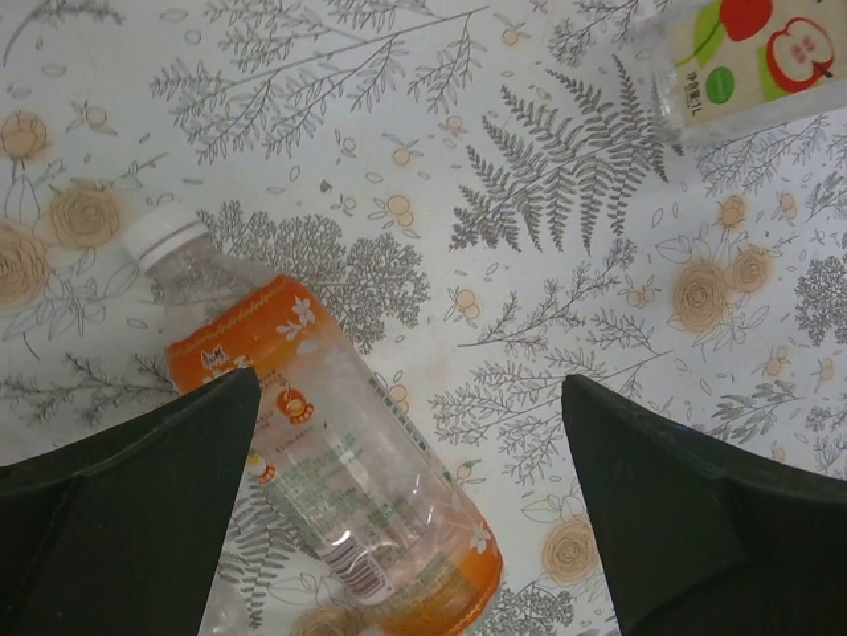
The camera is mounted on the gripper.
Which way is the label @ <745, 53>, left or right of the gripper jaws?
right
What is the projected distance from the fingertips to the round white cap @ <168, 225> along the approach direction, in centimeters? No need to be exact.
7cm
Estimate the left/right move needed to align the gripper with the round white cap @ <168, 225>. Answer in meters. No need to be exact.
0.09m left
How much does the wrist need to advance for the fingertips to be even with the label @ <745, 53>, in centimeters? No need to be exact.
16cm
